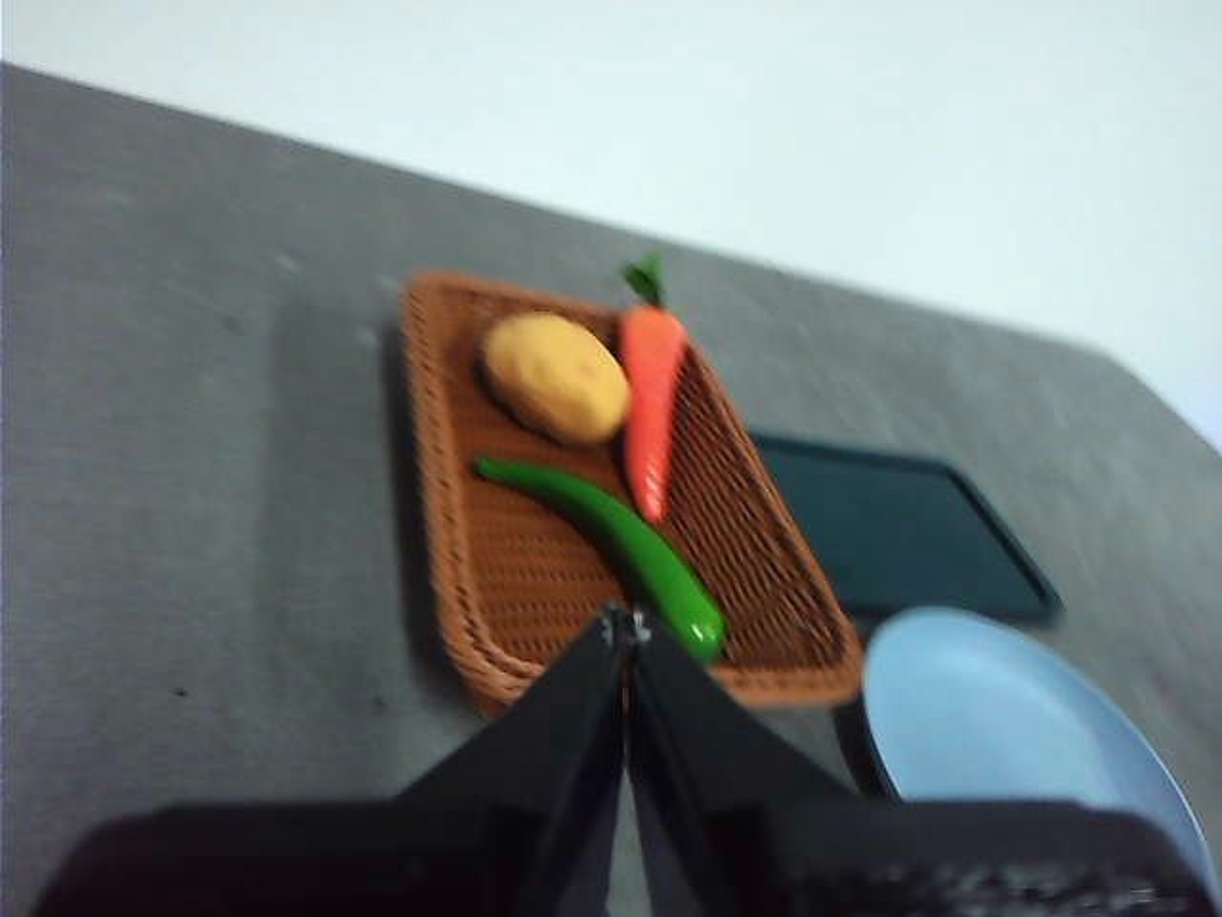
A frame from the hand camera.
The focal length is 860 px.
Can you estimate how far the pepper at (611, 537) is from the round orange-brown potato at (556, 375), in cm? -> about 9.7 cm
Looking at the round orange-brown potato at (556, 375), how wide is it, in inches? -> about 2.4 in
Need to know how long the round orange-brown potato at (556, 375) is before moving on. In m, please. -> about 0.093 m
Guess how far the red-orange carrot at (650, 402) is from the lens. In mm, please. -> about 498 mm
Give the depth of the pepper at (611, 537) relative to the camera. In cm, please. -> about 42.9 cm
